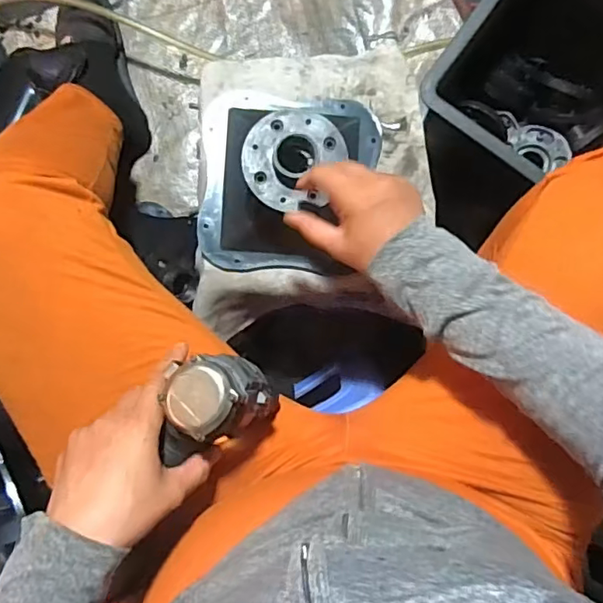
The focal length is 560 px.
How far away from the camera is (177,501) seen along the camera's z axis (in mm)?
373

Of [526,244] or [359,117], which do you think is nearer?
[526,244]

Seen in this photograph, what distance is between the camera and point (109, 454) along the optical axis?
356 millimetres

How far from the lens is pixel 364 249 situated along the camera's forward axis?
0.435 m

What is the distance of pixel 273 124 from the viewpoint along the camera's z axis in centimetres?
51.1

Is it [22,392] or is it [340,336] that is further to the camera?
[340,336]

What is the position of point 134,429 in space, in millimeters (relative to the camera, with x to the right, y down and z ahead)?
(-110, 84, 366)

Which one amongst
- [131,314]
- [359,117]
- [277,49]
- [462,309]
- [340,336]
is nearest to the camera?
[462,309]

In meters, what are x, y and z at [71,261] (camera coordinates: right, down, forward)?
(-0.176, -0.031, 0.426)

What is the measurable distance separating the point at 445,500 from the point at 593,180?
276 millimetres

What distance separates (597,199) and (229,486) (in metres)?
0.375

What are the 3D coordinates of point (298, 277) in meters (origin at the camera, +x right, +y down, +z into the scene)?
(-0.003, -0.025, 0.577)

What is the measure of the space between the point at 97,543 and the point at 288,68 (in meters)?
0.483

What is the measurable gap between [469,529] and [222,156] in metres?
0.409

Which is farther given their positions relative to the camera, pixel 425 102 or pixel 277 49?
pixel 277 49

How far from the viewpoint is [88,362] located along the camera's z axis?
0.432m

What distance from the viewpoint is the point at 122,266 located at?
46.6cm

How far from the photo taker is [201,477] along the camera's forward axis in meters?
0.395

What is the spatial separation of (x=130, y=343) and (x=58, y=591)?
18.6 cm

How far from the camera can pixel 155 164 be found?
2.731ft

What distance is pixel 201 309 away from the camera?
23.24 inches

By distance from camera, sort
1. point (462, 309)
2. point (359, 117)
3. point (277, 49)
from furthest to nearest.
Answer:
point (277, 49) > point (359, 117) > point (462, 309)

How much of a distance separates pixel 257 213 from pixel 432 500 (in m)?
0.330
